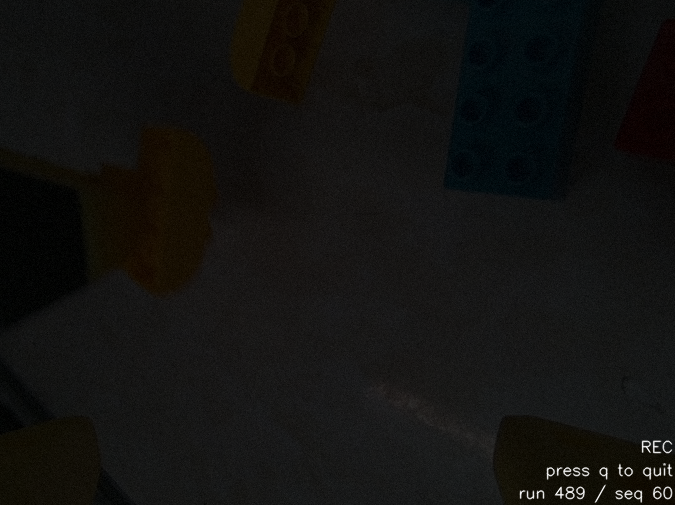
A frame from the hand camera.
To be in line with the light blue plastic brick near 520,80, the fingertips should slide 6.4 centimeters to the right.
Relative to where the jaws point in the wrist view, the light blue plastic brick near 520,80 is 5.6 centimeters up.
